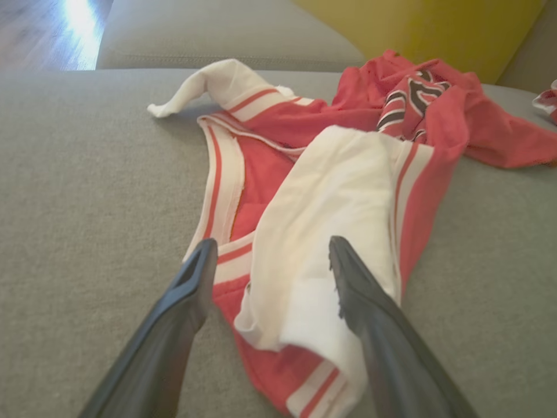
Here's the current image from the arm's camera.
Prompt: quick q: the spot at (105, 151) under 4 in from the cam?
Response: no

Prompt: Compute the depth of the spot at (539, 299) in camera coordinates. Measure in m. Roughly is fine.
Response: Roughly 0.17 m from the viewpoint.

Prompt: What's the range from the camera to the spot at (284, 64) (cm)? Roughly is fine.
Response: Its depth is about 55 cm.

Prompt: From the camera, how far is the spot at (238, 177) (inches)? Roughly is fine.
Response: 7 in.

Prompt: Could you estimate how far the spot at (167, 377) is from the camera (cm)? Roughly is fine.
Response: Close to 6 cm.

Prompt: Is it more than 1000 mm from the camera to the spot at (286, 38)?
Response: no

